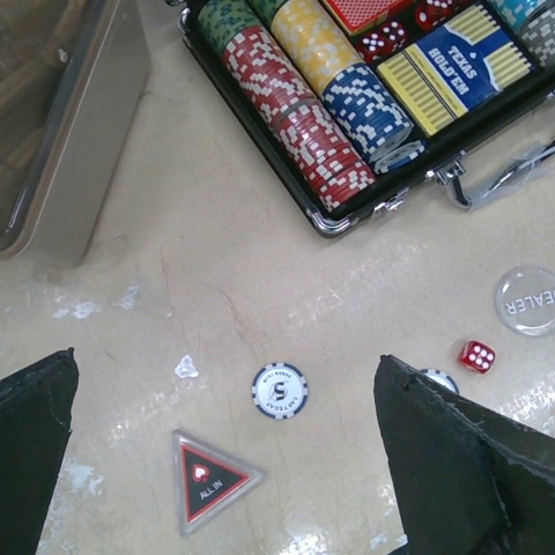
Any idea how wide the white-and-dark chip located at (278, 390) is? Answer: 4.1 centimeters
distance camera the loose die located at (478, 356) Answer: 34.1 centimeters
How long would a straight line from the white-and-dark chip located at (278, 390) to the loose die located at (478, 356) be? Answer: 14.1 centimeters
